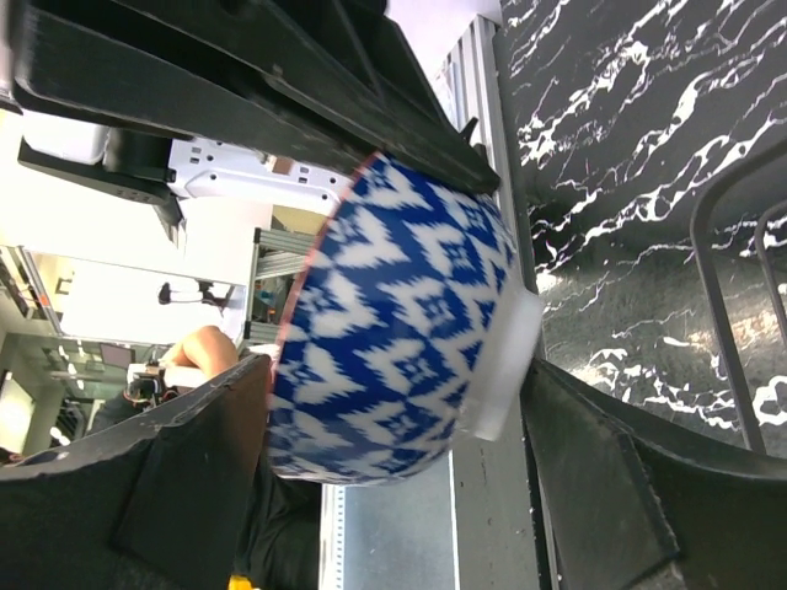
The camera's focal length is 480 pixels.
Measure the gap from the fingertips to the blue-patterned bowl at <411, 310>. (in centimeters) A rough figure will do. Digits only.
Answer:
4
